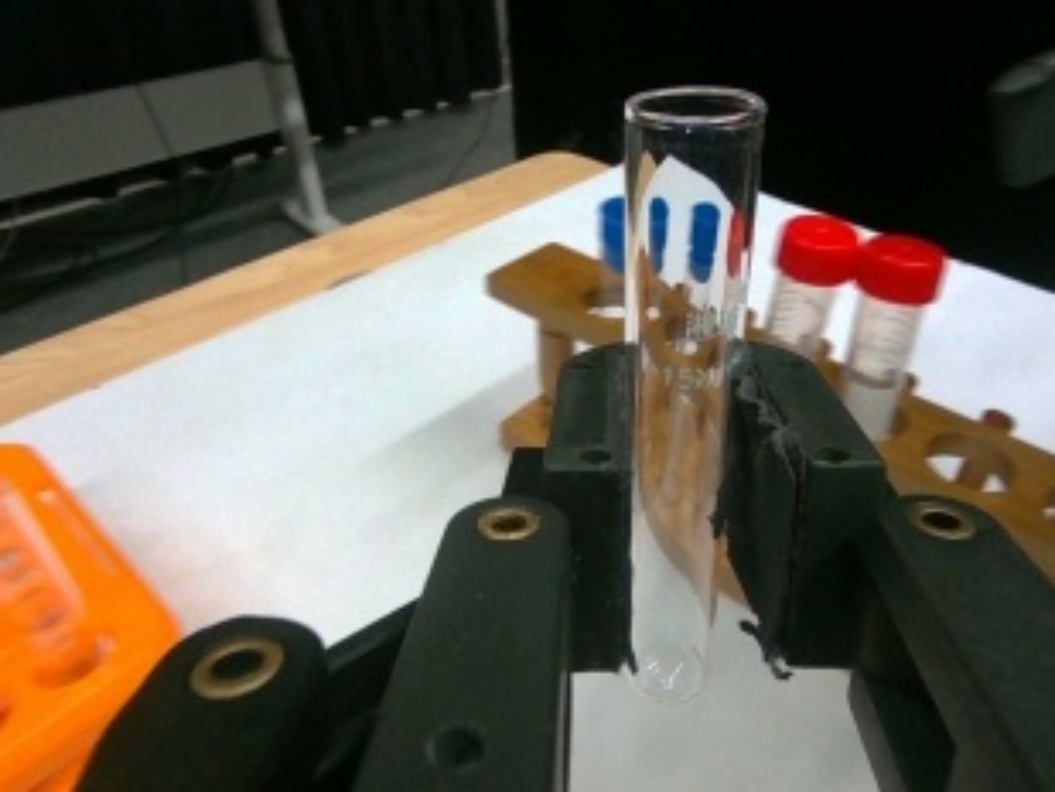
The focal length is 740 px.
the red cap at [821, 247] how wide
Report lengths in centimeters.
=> 1.9 cm
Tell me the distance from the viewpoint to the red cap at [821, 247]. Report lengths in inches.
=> 7.3 in
